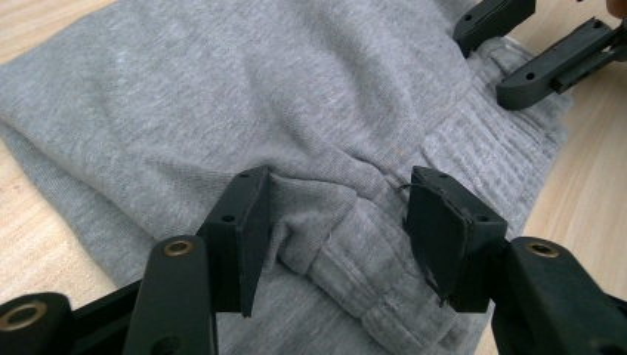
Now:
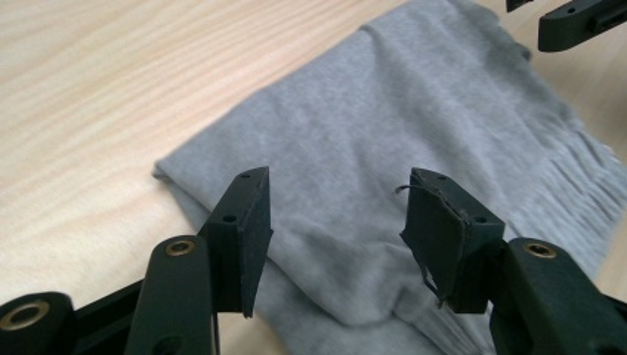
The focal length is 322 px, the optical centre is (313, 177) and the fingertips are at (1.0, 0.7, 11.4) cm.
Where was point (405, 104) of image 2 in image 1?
[310, 9]
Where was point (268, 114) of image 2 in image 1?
[130, 27]
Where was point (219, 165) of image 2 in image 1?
[45, 84]
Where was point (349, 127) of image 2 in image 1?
[243, 44]
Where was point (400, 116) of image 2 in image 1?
[304, 26]
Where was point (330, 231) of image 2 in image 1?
[205, 165]
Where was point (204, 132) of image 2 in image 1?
[36, 47]
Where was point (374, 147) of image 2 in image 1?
[269, 61]
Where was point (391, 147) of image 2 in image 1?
[289, 61]
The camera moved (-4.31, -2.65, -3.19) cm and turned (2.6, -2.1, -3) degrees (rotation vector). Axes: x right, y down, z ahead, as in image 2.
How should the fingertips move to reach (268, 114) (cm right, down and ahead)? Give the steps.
In image 1: (130, 27)
Lens distortion: small
Corrected for the turn = (130, 27) rotated by (-2.6, 2.1, 3) degrees = (156, 38)
Parallax in x = 156 - 268 = -112 px
Pixels from centre = 156 - 313 = -157 px
Depth = (focal length * move right - pixels from centre * move ahead) / parallax = (322 * (-4.31) - (-157) * (-3.19)) / (-112) = (-1387.82 - 500.83) / (-112) = -1888.65 / (-112) = 16.9 cm
Right of the camera = (x - centre x) * depth / focal length = (268 - 313) * 16.9 / 322 = -2.4 cm
Down from the camera = (y - centre y) * depth / focal length = (114 - 177) * 16.9 / 322 = -3.3 cm
From the fingertips = (right, down, depth) - fingertips = (-2.4, -3.3, 16.9) - (1.0, 0.7, 11.4) = (-3.4, -4.0, 5.5) cm
Between the fingers? no
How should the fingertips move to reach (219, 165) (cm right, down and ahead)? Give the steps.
In image 1: (45, 84)
Lens distortion: small
Corrected for the turn = (45, 84) rotated by (-2.6, 2.1, 3) degrees = (72, 89)
Parallax in x = 72 - 219 = -147 px
Pixels from centre = 72 - 313 = -241 px
Depth = (focal length * move right - pixels from centre * move ahead) / parallax = (322 * (-4.31) - (-241) * (-3.19)) / (-147) = (-1387.82 - 768.79) / (-147) = -2156.61 / (-147) = 14.7 cm
Right of the camera = (x - centre x) * depth / focal length = (219 - 313) * 14.7 / 322 = -4.3 cm
Down from the camera = (y - centre y) * depth / focal length = (165 - 177) * 14.7 / 322 = -0.5 cm
From the fingertips = (right, down, depth) - fingertips = (-4.3, -0.5, 14.7) - (1.0, 0.7, 11.4) = (-5.3, -1.2, 3.3) cm
Between the fingers? no
